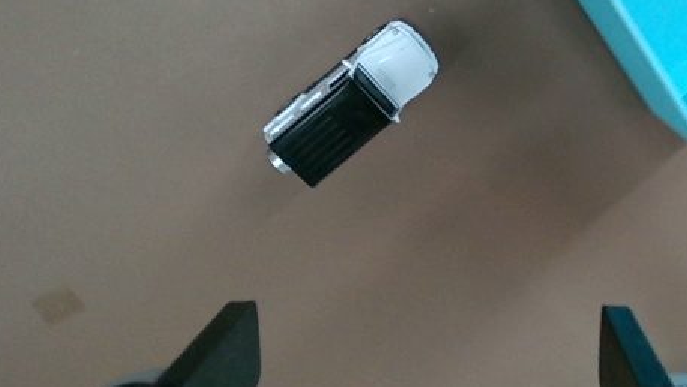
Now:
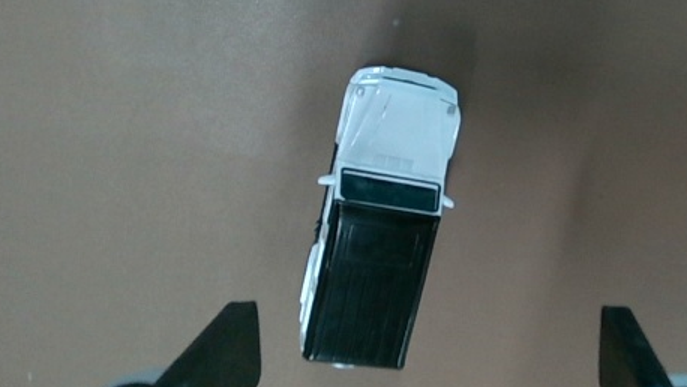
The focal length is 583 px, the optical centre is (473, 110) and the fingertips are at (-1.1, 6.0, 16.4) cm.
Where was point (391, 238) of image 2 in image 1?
[361, 115]
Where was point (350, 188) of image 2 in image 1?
[357, 75]
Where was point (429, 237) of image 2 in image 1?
[380, 128]
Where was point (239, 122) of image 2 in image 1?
out of view
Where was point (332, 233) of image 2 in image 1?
[332, 91]
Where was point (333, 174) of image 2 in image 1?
[350, 62]
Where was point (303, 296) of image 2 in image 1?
[280, 116]
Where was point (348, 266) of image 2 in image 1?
[330, 113]
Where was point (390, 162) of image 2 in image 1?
[383, 78]
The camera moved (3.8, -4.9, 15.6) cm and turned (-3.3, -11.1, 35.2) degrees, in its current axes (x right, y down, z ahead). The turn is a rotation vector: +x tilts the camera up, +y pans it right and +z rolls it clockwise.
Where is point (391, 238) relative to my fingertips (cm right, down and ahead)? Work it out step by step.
Match in image 1: (361, 115)
Lens distortion: small
Without the rotation = (361, 115) rotated by (3.3, 11.1, -35.2) degrees = (481, 113)
Disparity in y = 113 - 238 = -125 px
Pixels from centre = 113 - 110 = 3 px
Depth = (focal length * move down - pixels from centre * move ahead) / disparity = (583 * (-4.9) - 3 * 15.6) / (-125) = (-2856.7 - 46.8) / (-125) = -2903.5 / (-125) = 23.2 cm
Right of the camera = (x - centre x) * depth / focal length = (391 - 473) * 23.2 / 583 = -3.3 cm
Down from the camera = (y - centre y) * depth / focal length = (238 - 110) * 23.2 / 583 = 5.1 cm
Offset = (right, down, depth) - fingertips = (-3.3, 5.1, 23.2) - (-1.1, 6.0, 16.4) = (-2.2, -0.9, 6.8) cm
Between the fingers? no
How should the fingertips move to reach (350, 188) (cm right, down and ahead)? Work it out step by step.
Match in image 1: (357, 75)
Lens distortion: small
Without the rotation = (357, 75) rotated by (3.3, 11.1, -35.2) degrees = (456, 83)
Disparity in x = 456 - 350 = 106 px
Pixels from centre = 456 - 473 = -17 px
Depth = (focal length * move right - pixels from centre * move ahead) / disparity = (583 * 3.8 - (-17) * 15.6) / 106 = (2215.4 - (-265.2)) / 106 = 2480.6 / 106 = 23.4 cm
Right of the camera = (x - centre x) * depth / focal length = (350 - 473) * 23.4 / 583 = -4.9 cm
Down from the camera = (y - centre y) * depth / focal length = (188 - 110) * 23.4 / 583 = 3.1 cm
Offset = (right, down, depth) - fingertips = (-4.9, 3.1, 23.4) - (-1.1, 6.0, 16.4) = (-3.8, -2.9, 7.0) cm
Between the fingers? no
